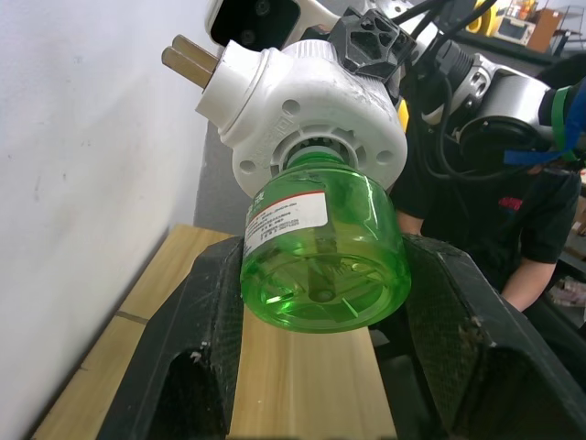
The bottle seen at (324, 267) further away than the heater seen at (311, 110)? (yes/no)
No
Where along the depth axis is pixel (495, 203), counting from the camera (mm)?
856 millimetres
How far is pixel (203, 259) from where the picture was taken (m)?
0.079 metres
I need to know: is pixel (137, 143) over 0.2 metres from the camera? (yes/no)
Yes
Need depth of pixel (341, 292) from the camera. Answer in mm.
90 millimetres
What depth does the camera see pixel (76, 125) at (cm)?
26.3 centimetres
